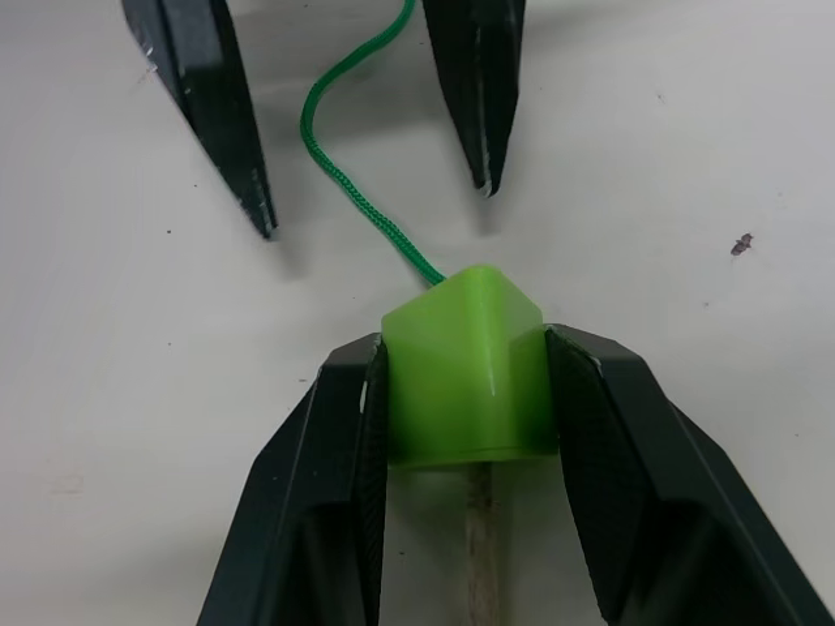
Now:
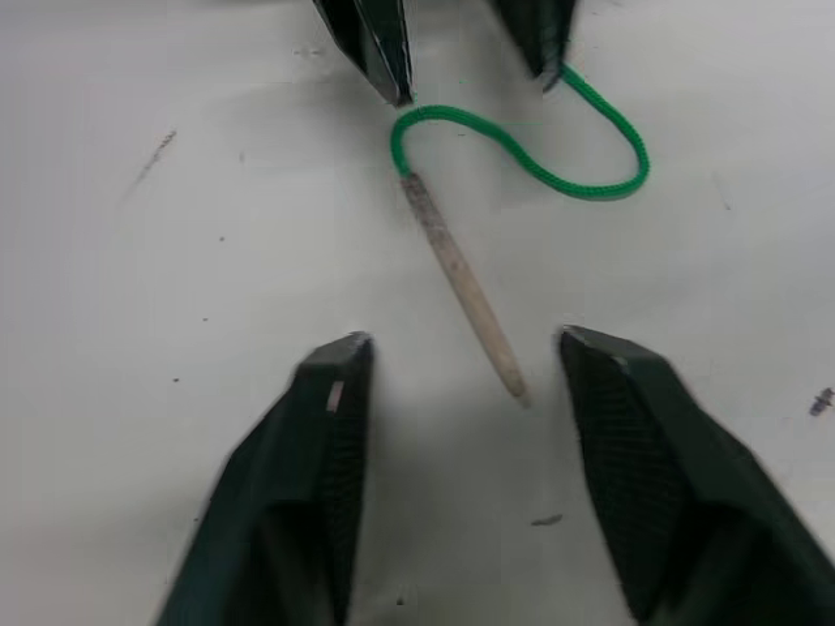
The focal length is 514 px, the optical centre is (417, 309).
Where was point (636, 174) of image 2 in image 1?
moved
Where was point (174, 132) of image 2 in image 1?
hidden
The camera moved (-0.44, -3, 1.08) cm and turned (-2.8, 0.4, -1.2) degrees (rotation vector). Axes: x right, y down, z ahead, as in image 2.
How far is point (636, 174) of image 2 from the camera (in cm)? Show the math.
Match in image 1: it moved, so can't triangulate
Depth by eye ≈ 12.6 cm
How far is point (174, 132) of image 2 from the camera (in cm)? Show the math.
Match in image 1: hidden, so can't triangulate
Depth by eye ≈ 12.6 cm
